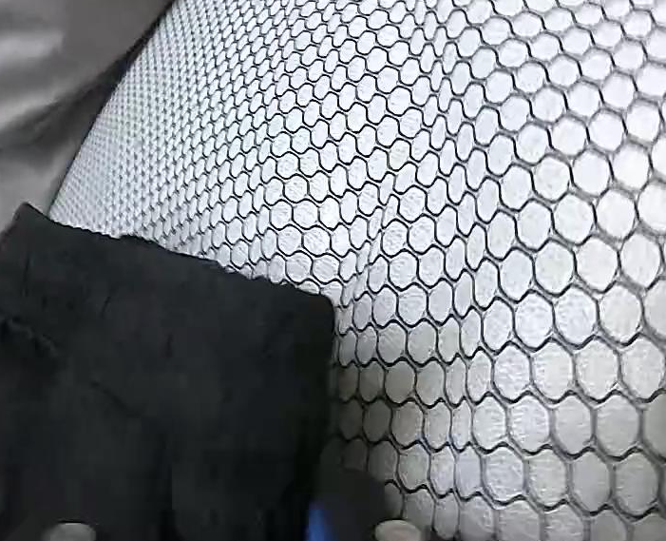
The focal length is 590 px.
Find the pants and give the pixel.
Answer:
[127, 351]

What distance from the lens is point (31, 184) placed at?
0.442 metres

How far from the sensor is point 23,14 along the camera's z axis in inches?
13.66

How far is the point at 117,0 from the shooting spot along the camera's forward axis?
0.361 meters

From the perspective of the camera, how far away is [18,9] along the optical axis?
344mm

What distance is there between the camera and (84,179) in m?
0.398
